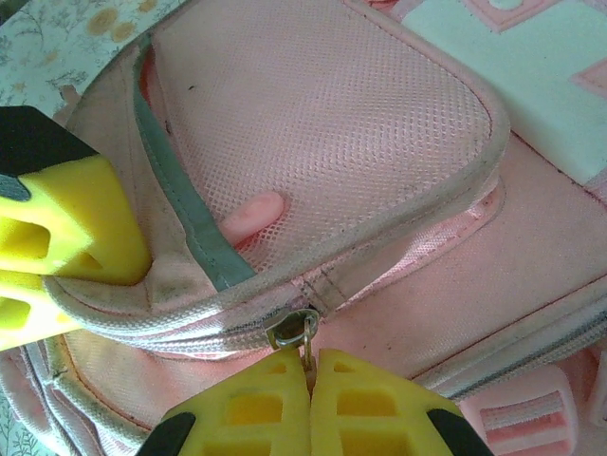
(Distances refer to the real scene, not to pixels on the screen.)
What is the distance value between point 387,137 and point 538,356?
7.1 centimetres

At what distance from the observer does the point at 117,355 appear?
0.384 ft

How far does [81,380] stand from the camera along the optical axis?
0.380 ft

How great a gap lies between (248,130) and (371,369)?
0.285ft

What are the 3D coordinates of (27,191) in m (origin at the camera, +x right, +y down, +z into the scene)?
(-0.064, -0.008, 0.084)

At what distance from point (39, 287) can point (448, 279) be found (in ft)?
0.362

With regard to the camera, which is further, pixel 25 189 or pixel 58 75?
pixel 58 75

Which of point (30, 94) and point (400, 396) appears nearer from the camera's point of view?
point (400, 396)

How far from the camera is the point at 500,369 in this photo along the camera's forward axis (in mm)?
96

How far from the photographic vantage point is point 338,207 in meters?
0.098

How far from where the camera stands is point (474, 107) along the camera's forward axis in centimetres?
9.8

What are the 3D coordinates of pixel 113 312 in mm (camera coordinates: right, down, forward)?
(-49, 22, 94)

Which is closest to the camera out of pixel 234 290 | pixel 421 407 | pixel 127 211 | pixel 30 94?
pixel 421 407

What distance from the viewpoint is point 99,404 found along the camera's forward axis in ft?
0.363

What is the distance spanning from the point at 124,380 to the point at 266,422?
0.206ft

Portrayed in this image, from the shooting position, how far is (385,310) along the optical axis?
0.344ft

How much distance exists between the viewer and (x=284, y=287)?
88 millimetres
